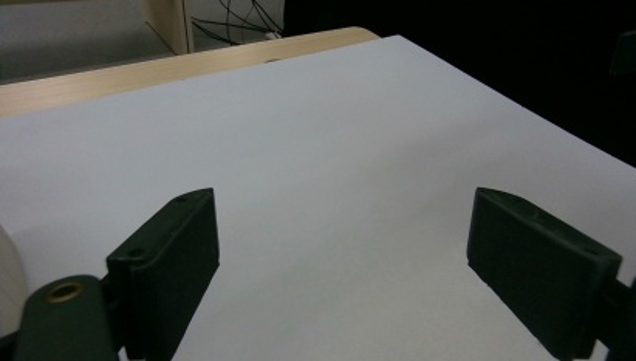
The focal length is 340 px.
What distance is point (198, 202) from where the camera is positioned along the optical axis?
80mm

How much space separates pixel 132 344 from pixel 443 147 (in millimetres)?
384

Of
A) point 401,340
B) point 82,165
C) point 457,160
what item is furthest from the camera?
point 457,160

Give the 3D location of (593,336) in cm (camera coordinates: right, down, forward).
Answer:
(5.4, 3.0, 6.5)

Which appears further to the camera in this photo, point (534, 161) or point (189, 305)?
point (534, 161)

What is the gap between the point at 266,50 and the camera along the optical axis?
0.536 metres

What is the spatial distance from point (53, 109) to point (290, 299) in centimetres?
31.0

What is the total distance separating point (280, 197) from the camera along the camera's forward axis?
0.300 meters

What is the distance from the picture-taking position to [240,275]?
242mm

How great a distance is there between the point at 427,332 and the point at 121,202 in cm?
25.5

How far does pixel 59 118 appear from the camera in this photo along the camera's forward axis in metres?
0.326

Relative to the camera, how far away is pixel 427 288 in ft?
0.847

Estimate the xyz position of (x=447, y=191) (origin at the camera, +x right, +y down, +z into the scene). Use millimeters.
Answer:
(133, 11, 342)

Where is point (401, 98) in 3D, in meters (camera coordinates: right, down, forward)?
(0.115, -0.112, 0.459)

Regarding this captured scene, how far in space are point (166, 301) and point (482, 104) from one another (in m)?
0.516

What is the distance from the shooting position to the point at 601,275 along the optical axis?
61mm

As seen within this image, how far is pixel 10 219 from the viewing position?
24.3cm

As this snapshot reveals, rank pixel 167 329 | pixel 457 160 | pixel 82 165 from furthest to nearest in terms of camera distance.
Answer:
pixel 457 160
pixel 82 165
pixel 167 329

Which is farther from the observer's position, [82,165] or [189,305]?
[82,165]

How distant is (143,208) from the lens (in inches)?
10.57

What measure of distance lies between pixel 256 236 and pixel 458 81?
0.427 meters

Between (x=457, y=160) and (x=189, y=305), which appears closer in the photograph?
(x=189, y=305)
